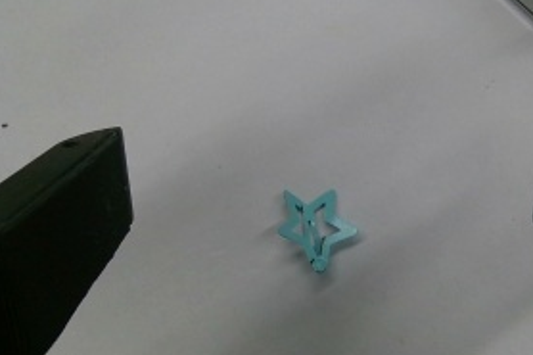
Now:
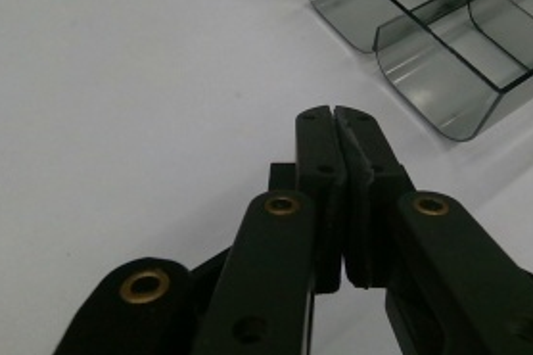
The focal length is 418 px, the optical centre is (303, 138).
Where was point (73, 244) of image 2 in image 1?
[174, 136]
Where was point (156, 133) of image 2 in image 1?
[246, 32]
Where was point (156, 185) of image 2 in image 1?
[250, 81]
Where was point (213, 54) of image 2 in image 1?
out of view
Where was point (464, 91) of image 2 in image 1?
out of view
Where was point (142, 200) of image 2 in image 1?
[237, 96]
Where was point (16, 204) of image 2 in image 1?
[116, 98]
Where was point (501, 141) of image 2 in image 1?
out of view
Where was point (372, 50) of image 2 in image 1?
out of view
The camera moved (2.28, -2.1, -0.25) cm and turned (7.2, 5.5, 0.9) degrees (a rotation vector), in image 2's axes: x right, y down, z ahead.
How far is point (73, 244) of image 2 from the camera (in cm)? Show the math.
Same point in image 1: (174, 136)
Lens distortion: small
Without the rotation = (174, 136) rotated by (-7.2, -5.5, -0.9) degrees = (128, 192)
Shift in x = 128 - 73 = 55 px
Pixels from centre = 128 - 303 = -175 px
Depth = (focal length × move right - pixels from centre × move ahead) / shift = (418 × 2.28 - (-175) × (-0.25)) / 55 = (953.04 - 43.75) / 55 = 909.29 / 55 = 16.5 cm
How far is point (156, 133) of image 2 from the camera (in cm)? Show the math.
Same point in image 1: (246, 32)
Lens distortion: small
Without the rotation = (246, 32) rotated by (-7.2, -5.5, -0.9) degrees = (205, 86)
Shift in x = 205 - 156 = 49 px
Pixels from centre = 205 - 303 = -98 px
Depth = (focal length × move right - pixels from centre × move ahead) / shift = (418 × 2.28 - (-98) × (-0.25)) / 49 = (953.04 - 24.5) / 49 = 928.54 / 49 = 18.9 cm
